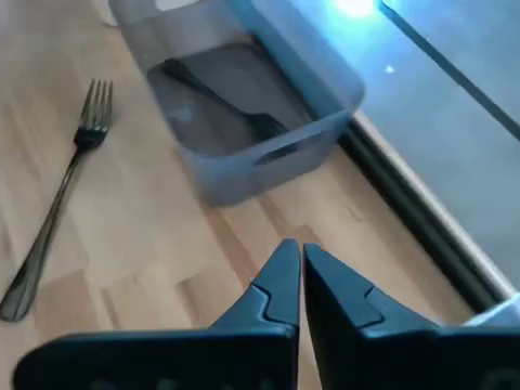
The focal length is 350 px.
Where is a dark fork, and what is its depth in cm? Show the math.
Location: (96, 114)
Opposite edges: (10, 321), (110, 81)
Size in the image = sqrt((110 - 10)**2 + (321 - 81)**2) = 260 px
Actual size ~ 22.1 cm
Depth = focal length * actual size / size in the image = 350 * 22.1 / 260 = 29.8 cm
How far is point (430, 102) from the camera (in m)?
1.589
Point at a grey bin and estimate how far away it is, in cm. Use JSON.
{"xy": [248, 43], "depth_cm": 38.0}
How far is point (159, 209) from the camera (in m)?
0.282
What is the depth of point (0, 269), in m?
0.249
